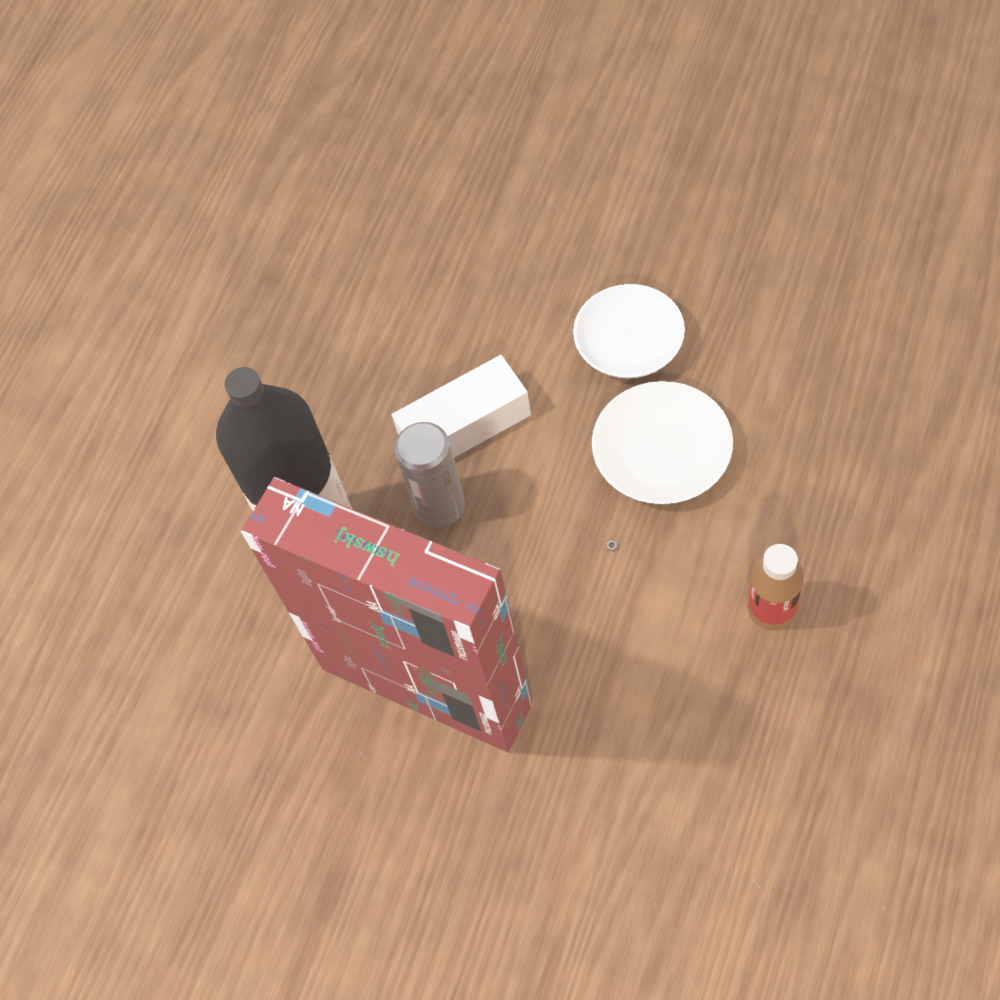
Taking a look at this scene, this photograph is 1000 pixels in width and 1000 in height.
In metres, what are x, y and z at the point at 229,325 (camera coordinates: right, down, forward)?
(-0.304, -0.196, 1.630)

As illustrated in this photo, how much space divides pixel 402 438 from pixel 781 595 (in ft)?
1.260

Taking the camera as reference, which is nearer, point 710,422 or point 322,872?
point 322,872

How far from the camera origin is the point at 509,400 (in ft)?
4.900

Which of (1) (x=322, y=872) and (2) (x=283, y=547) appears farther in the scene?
(1) (x=322, y=872)

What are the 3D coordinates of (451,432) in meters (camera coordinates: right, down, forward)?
(-0.050, -0.069, 1.483)

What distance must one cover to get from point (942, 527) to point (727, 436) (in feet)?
0.752

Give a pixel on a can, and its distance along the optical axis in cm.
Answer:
(430, 474), 138.1 cm

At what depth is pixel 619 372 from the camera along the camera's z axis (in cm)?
153.9

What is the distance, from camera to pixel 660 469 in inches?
58.61

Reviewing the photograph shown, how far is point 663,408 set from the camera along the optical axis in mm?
1516

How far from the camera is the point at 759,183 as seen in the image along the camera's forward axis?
164.7cm

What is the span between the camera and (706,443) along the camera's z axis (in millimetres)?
1493

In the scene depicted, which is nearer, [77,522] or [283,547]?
[283,547]

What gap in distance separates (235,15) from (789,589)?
1.060 metres

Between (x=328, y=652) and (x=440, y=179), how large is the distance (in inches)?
24.57

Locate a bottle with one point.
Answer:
(775, 588)

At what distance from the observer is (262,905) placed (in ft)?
4.362

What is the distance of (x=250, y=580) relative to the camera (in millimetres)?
1482
